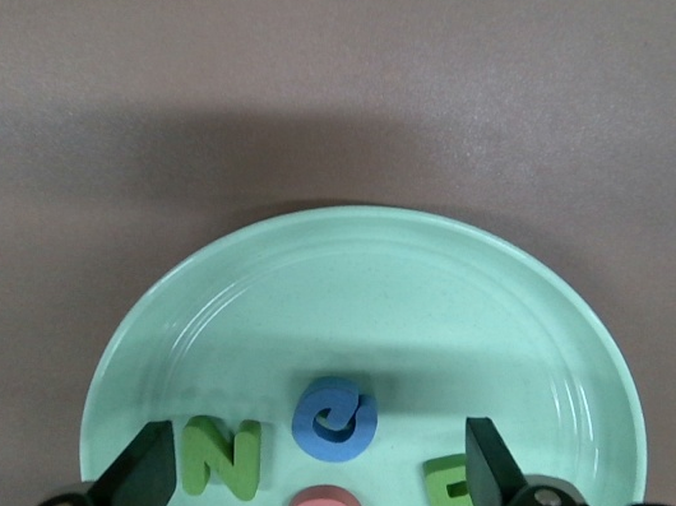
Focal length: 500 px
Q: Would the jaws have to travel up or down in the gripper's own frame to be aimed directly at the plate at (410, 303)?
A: Up
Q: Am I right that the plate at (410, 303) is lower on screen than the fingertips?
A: No
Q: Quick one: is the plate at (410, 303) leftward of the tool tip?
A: No
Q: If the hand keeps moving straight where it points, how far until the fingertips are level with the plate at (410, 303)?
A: About 0.022 m
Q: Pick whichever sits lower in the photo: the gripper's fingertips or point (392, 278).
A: The gripper's fingertips
